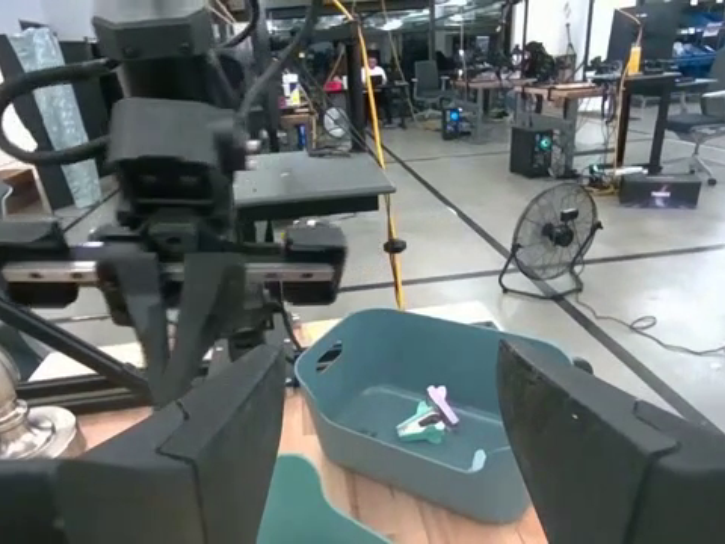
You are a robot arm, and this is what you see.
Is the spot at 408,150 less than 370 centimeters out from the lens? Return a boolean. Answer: false
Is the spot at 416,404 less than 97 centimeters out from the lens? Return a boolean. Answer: true
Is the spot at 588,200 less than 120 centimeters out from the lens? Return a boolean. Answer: false
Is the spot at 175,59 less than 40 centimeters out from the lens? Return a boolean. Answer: true
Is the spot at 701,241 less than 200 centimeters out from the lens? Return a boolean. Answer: false
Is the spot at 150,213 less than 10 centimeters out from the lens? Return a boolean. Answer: false
